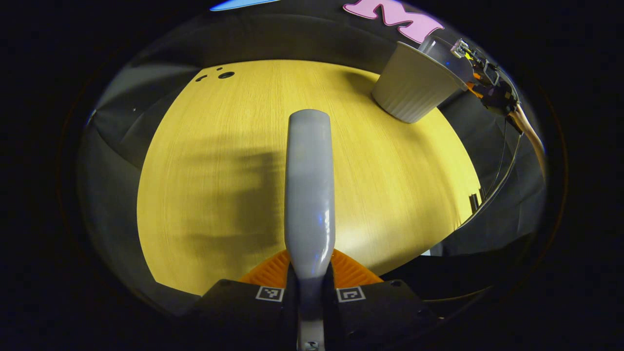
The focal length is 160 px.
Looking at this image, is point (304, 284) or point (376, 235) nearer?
point (304, 284)

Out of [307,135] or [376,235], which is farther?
[376,235]

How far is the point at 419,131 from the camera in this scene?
0.35 meters

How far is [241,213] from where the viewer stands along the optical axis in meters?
0.19

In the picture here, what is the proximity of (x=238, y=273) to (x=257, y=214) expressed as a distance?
0.10 m

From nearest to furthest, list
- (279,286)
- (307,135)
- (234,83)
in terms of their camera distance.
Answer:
1. (279,286)
2. (307,135)
3. (234,83)

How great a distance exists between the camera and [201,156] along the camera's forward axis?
0.21 m

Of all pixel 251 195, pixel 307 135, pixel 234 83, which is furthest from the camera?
pixel 234 83

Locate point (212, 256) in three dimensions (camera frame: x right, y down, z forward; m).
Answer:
(-0.138, 0.122, 0.159)

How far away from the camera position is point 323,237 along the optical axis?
97 millimetres

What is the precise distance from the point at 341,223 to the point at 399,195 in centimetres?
13.0

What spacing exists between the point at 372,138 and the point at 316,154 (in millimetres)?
222

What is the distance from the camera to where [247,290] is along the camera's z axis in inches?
2.37

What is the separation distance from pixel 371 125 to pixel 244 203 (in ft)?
0.97

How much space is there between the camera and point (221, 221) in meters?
0.18

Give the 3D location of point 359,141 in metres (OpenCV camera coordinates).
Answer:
(0.090, -0.080, 0.275)

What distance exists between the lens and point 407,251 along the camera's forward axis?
0.707 ft

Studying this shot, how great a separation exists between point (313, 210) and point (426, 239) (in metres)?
0.29

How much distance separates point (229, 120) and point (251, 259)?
0.26 m

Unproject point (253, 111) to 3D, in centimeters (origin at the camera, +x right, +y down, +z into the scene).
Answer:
(-11.2, -14.6, 25.9)

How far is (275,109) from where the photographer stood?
269 mm

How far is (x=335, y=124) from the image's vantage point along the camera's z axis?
10.99 inches
